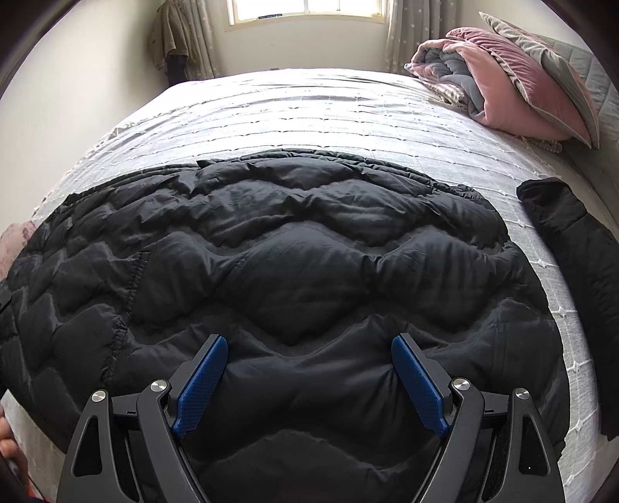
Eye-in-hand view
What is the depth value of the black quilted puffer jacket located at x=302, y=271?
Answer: roughly 13.0 centimetres
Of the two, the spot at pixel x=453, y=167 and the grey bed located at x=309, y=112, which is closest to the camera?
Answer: the spot at pixel x=453, y=167
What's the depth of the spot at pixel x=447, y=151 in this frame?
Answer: roughly 37.2 centimetres
